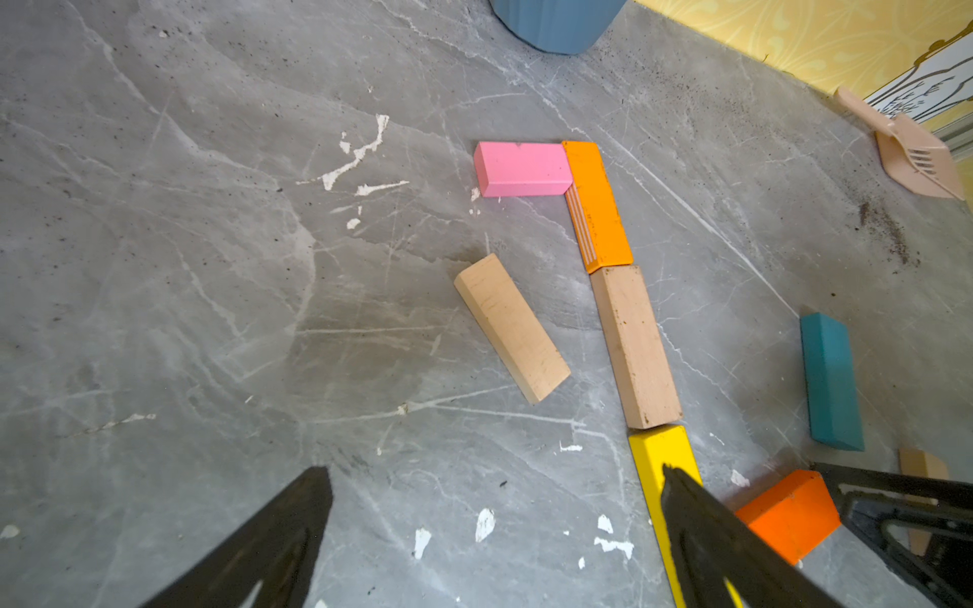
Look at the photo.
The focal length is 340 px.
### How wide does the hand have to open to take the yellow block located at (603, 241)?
The yellow block located at (603, 241): about 3.1 centimetres.

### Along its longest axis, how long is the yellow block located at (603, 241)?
Maybe 8.5 centimetres.

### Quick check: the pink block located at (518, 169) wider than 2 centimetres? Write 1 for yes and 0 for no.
1

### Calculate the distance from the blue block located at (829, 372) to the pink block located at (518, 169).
approx 26.1 centimetres

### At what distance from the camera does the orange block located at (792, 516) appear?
It's 19.8 centimetres away.

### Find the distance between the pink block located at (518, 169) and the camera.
About 21.0 centimetres.

